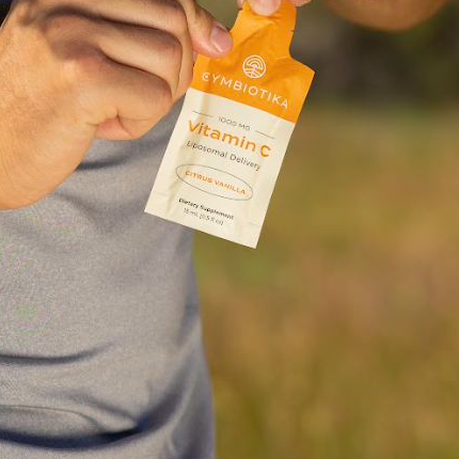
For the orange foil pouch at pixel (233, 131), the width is 0.047 metres.
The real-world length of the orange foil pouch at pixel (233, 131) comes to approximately 0.105 metres.
